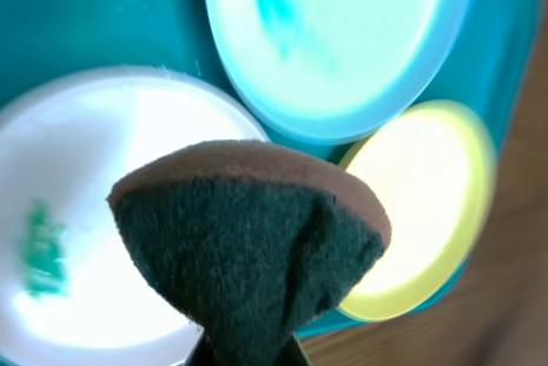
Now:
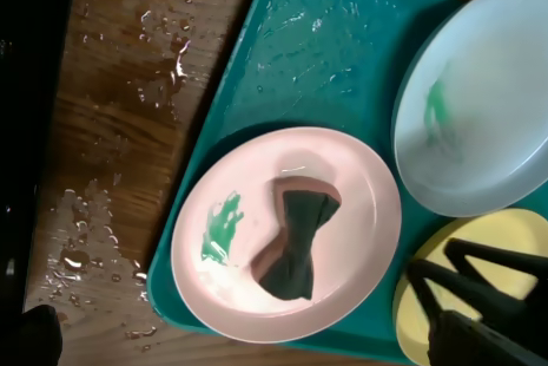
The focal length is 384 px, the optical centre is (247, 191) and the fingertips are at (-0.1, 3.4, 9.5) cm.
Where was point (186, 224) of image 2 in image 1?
out of view
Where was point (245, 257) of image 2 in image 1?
[94, 275]
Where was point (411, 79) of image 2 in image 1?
out of view
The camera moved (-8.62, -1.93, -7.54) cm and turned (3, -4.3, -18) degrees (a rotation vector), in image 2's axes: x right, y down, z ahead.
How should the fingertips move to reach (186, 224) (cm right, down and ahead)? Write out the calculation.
In image 1: out of view, so can't triangulate
Depth ~ 27.9 cm
Right of the camera = (x - centre x) * depth / focal length = (186 - 247) * 27.9 / 384 = -4.4 cm
Down from the camera = (y - centre y) * depth / focal length = (224 - 191) * 27.9 / 384 = 2.4 cm
Offset = (right, down, depth) - fingertips = (-4.4, 2.4, 27.9) - (-0.1, 3.4, 9.5) = (-4.3, -1.0, 18.4) cm
Between the fingers? no
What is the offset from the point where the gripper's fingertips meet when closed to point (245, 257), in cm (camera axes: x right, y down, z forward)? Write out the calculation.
In image 1: (94, 275)
Lens distortion: small
With the camera's turn undone = (94, 275) rotated by (-3, 4.3, 18) degrees = (104, 247)
Disparity in x = 104 - 245 = -141 px
Pixels from centre = 104 - 247 = -143 px
Depth = (focal length * move right - pixels from centre * move ahead) / disparity = (384 * (-8.62) - (-143) * (-7.54)) / (-141) = (-3310.08 - 1078.22) / (-141) = -4388.3 / (-141) = 31.1 cm
Right of the camera = (x - centre x) * depth / focal length = (245 - 247) * 31.1 / 384 = -0.2 cm
Down from the camera = (y - centre y) * depth / focal length = (257 - 191) * 31.1 / 384 = 5.3 cm
Offset = (right, down, depth) - fingertips = (-0.2, 5.3, 31.1) - (-0.1, 3.4, 9.5) = (-0.1, 1.9, 21.6) cm
Between the fingers? no
